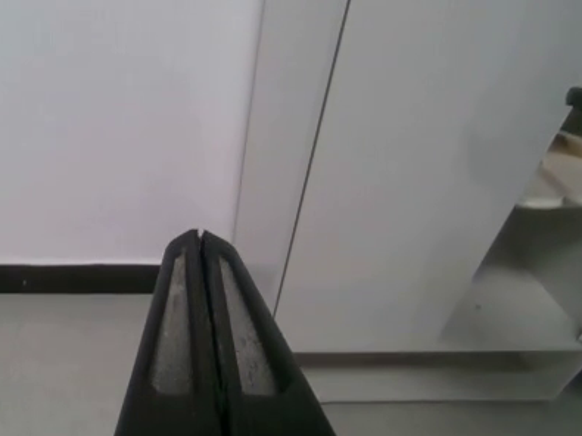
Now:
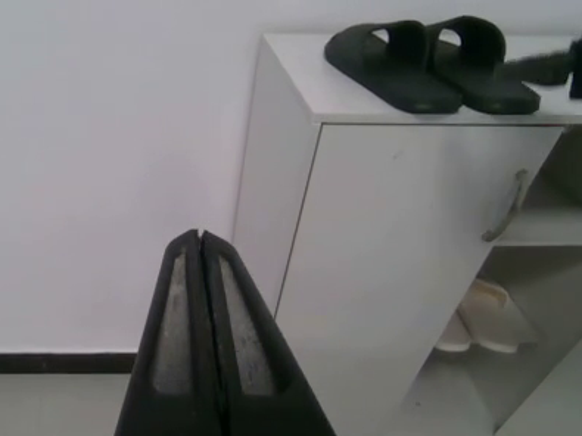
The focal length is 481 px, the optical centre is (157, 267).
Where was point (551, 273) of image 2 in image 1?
out of view
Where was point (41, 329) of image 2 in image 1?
[20, 231]
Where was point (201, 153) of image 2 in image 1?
out of view
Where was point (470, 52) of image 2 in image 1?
out of view
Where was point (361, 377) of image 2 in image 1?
[426, 232]
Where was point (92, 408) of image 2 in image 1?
[81, 329]
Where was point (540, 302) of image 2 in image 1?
out of view
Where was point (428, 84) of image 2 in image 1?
out of view
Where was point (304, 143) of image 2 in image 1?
out of view
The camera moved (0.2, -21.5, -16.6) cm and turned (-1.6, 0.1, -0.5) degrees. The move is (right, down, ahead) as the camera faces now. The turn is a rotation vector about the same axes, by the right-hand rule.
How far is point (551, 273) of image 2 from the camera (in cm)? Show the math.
In image 1: out of view, so can't triangulate
Depth: about 72.6 cm
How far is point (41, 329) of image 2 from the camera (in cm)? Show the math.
In image 1: (20, 231)
Lens distortion: small
Without the rotation = (20, 231) rotated by (1.6, -0.1, 0.5) degrees = (19, 216)
Parallax in y = 216 - 329 = -113 px
Pixels from centre = 216 - 267 = -51 px
Depth = (focal length * move down - pixels from centre * move ahead) / parallax = (481 * (-21.5) - (-51) * (-16.6)) / (-113) = (-10341.5 - 846.6) / (-113) = -11188.1 / (-113) = 99.0 cm
